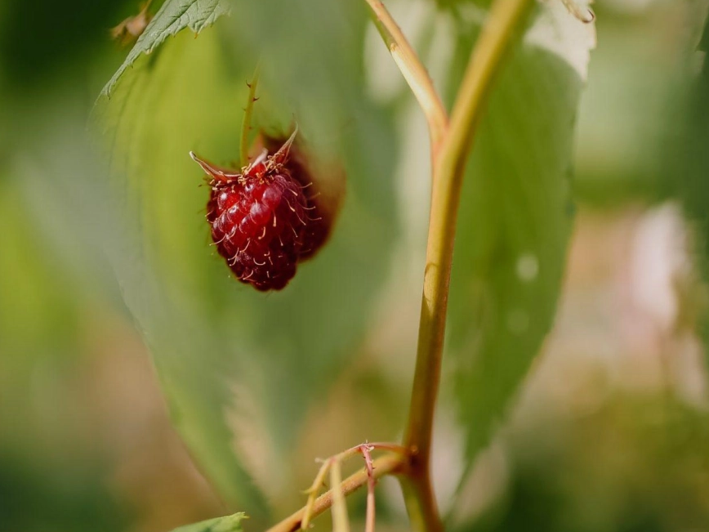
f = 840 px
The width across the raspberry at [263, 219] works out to 0.7 inches.
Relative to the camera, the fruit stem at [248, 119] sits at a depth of 4.7 inches.
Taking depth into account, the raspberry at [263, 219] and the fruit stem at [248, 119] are 0.7 inches apart.
